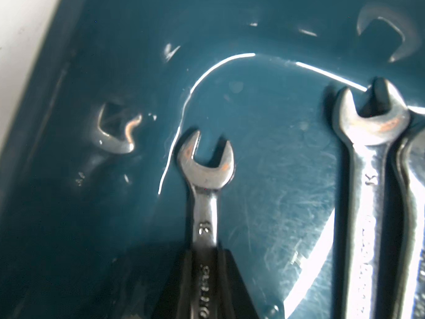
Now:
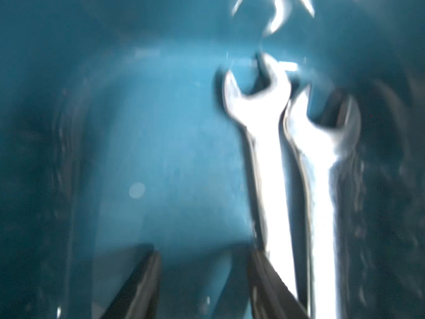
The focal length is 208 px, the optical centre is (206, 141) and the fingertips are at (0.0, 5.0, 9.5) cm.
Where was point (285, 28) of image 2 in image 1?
[411, 59]
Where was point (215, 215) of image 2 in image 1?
[300, 226]
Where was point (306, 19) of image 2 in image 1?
out of view
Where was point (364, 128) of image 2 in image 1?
out of view
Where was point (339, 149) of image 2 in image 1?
out of view
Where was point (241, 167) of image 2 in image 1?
[336, 184]
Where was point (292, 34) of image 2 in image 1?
[417, 67]
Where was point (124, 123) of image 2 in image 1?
[229, 111]
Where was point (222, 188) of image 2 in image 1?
[313, 200]
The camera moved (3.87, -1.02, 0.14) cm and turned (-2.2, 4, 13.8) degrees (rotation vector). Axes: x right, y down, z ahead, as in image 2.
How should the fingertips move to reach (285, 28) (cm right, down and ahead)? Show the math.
In image 1: (411, 59)
Lens distortion: small
Without the rotation = (411, 59) rotated by (2.2, -4, -13.8) degrees = (363, 12)
Shift in x = 363 - 285 = 78 px
Pixels from centre = 363 - 206 = 157 px
Depth = (focal length · move right - pixels from centre · move ahead) / shift = (208 · 3.87 - 157 · 0.14) / 78 = (804.96 - 21.98) / 78 = 782.98 / 78 = 10.0 cm
Right of the camera ≈ 3.8 cm
Down from the camera ≈ -5.1 cm
Offset = (right, down, depth) - fingertips = (3.8, -5.1, 10.0) - (0.0, 5.0, 9.5) = (3.8, -10.1, 0.5) cm
Is that point where the fingertips would close? no
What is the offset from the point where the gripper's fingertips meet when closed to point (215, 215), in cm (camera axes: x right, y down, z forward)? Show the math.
In image 1: (300, 226)
Lens distortion: small
Without the rotation = (300, 226) rotated by (2.2, -4, -13.8) degrees = (298, 192)
Shift in x = 298 - 215 = 83 px
Pixels from centre = 298 - 206 = 92 px
Depth = (focal length · move right - pixels from centre · move ahead) / shift = (208 · 3.87 - 92 · 0.14) / 83 = (804.96 - 12.88) / 83 = 792.08 / 83 = 9.5 cm
Right of the camera ≈ 0.4 cm
Down from the camera ≈ 3.2 cm
Offset = (right, down, depth) - fingertips = (0.4, 3.2, 9.5) - (0.0, 5.0, 9.5) = (0.4, -1.8, 0.0) cm
Is that point where the fingertips would close? maybe
